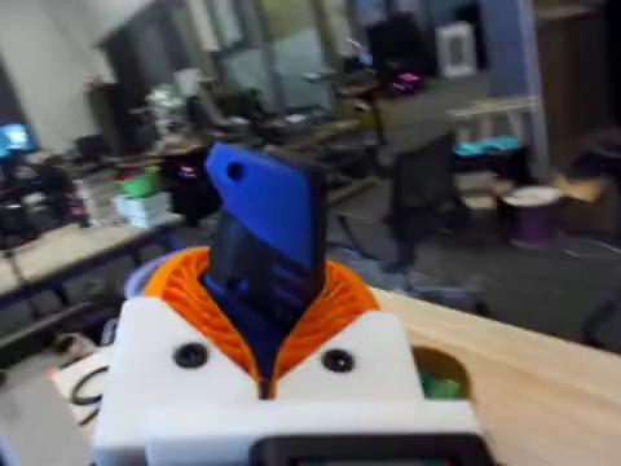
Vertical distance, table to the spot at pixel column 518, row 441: 0.000 metres
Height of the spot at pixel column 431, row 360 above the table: 0.092 metres
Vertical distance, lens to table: 0.459 metres
